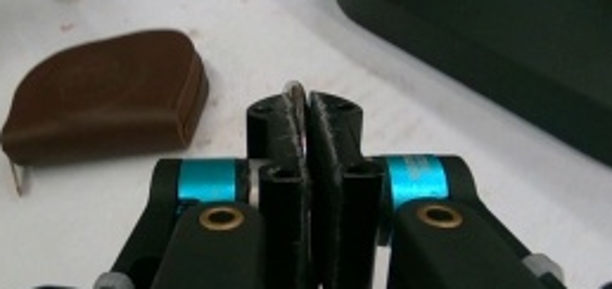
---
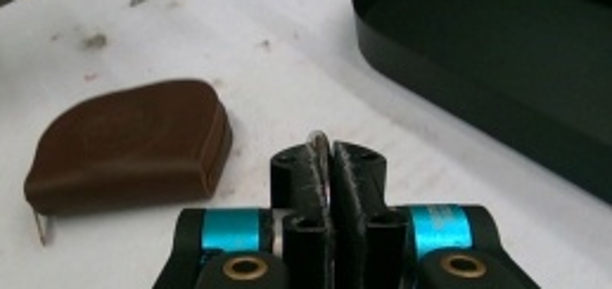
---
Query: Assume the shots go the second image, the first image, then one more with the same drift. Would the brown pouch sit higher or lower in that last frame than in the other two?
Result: higher
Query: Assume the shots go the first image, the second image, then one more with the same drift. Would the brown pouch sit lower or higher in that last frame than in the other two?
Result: lower
